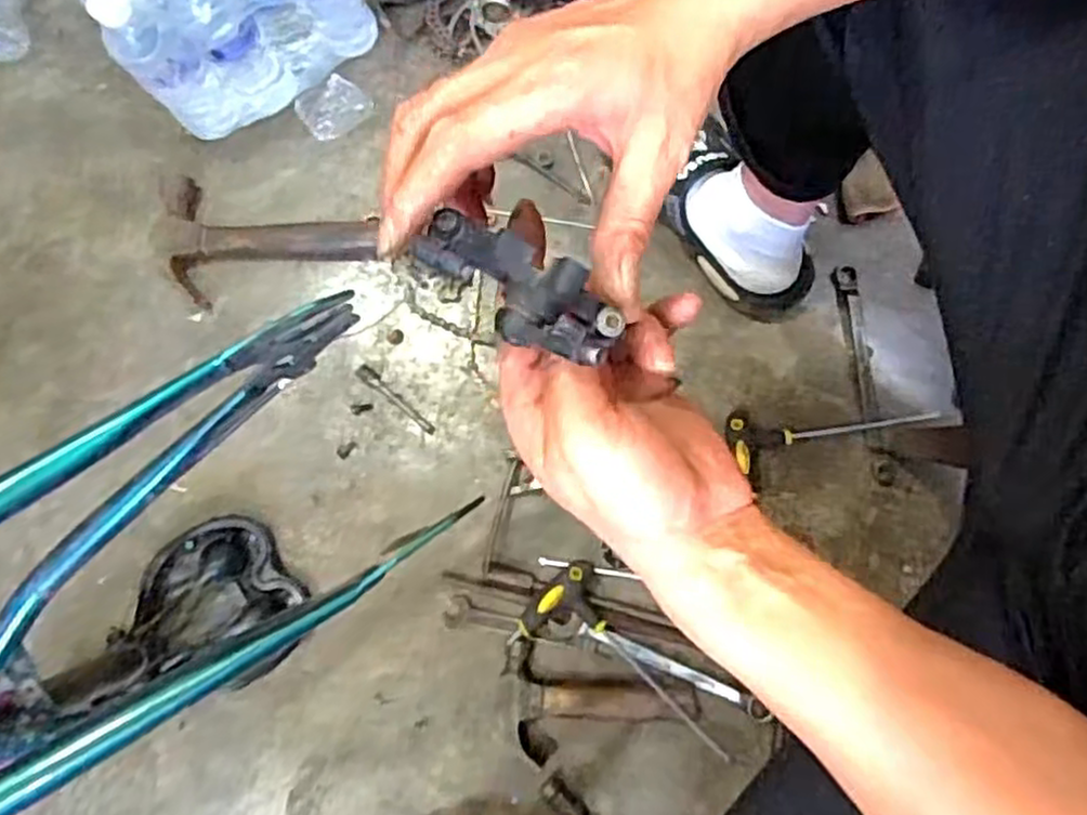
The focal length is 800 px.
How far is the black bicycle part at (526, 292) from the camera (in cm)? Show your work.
Edges: (414, 242), (622, 338)
True size ≈ 8.8 cm
Size in pixels = sqrt((622 - 414)^2 + (338 - 242)^2) = 229 px
Depth = focal length * true size / size in pixels = 800 * 8.8 / 229 = 30.7 cm
